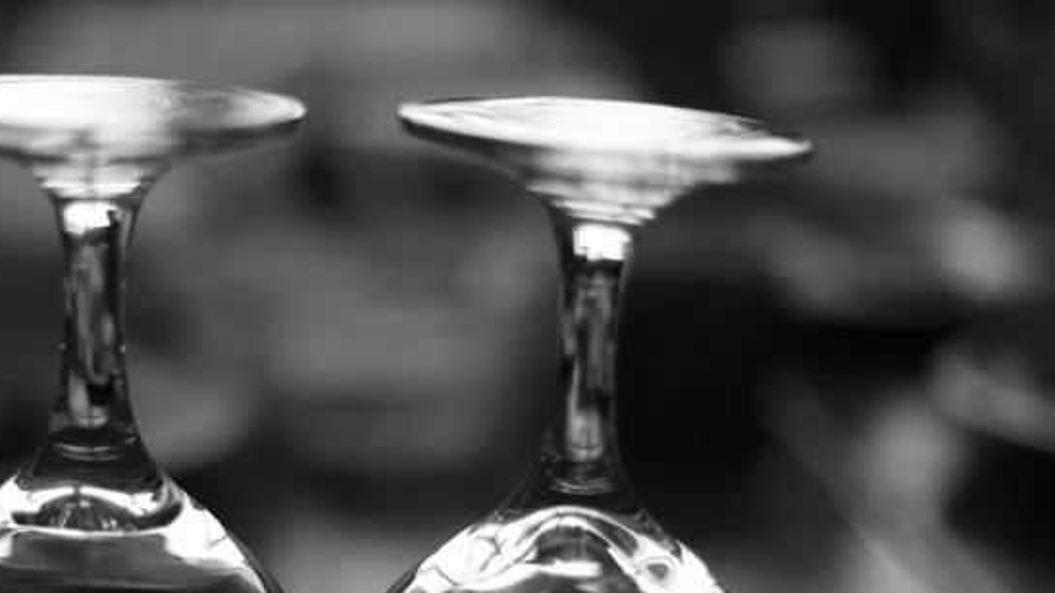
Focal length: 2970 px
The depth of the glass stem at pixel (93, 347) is 50.6 cm.
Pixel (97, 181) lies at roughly 49.6 cm from the camera.
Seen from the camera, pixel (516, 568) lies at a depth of 52.5 cm.
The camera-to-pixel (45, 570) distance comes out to 52.7 cm.
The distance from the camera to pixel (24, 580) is 52.8 cm.
